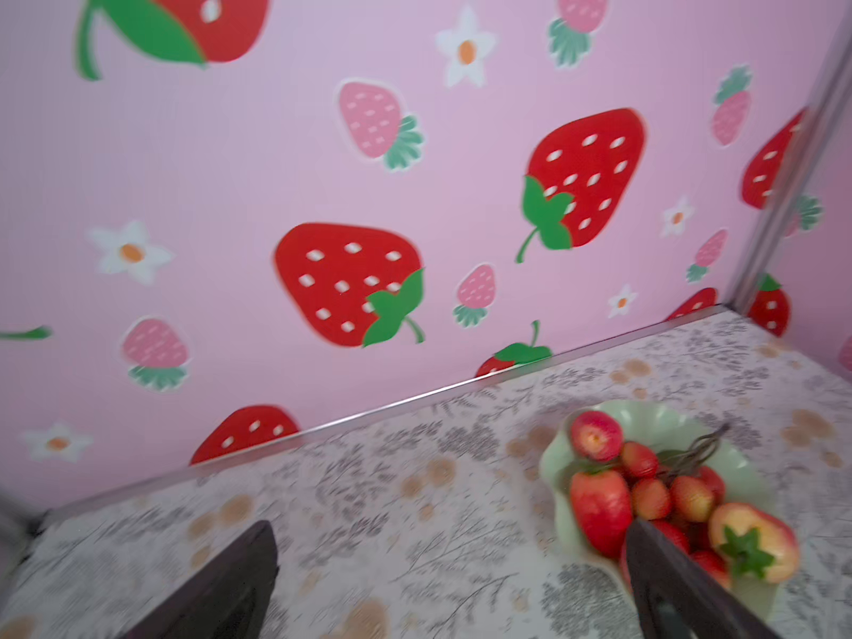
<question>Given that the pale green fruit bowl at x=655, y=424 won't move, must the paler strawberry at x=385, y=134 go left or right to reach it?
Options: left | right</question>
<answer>right</answer>
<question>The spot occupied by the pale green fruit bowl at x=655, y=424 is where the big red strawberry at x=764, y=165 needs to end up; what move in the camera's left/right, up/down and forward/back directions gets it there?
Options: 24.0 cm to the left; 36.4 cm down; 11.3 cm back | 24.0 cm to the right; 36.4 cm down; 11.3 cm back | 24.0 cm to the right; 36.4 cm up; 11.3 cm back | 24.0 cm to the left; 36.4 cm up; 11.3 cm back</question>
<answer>24.0 cm to the left; 36.4 cm down; 11.3 cm back</answer>
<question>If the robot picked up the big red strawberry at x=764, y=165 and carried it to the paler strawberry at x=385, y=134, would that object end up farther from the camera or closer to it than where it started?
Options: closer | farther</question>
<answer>closer</answer>
